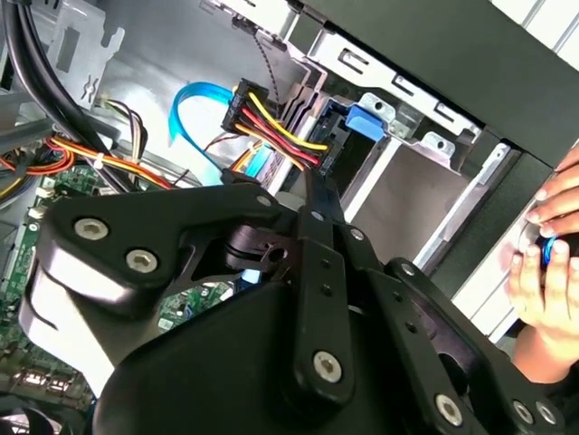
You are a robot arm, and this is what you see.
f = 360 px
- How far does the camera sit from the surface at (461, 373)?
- Roughly 9.7 centimetres
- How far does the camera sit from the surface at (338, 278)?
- Roughly 9.0 centimetres
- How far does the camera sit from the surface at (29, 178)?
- Roughly 28.1 centimetres
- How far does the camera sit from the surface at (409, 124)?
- Roughly 16.2 centimetres
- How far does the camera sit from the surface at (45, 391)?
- Roughly 34.9 centimetres
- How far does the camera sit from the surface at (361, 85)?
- Roughly 14.2 centimetres
